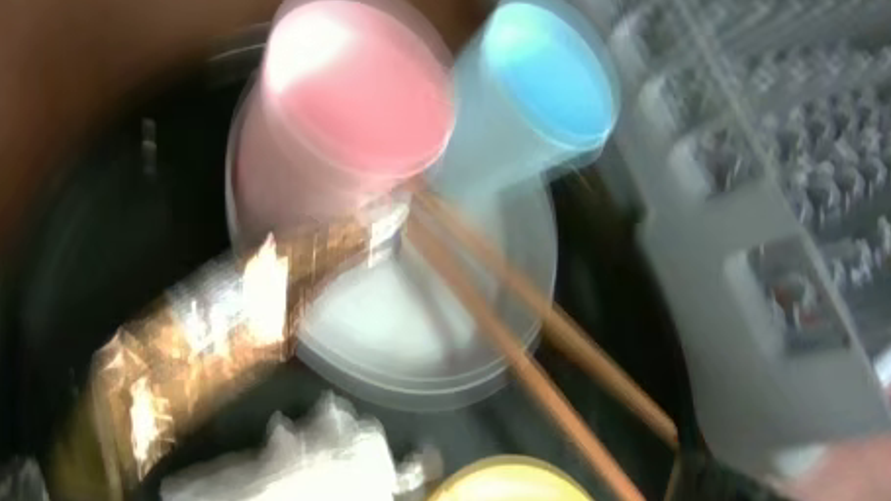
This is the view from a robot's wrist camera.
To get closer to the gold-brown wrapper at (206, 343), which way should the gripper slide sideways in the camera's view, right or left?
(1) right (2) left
(2)
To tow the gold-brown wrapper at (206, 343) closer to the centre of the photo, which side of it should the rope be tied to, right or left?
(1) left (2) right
(2)
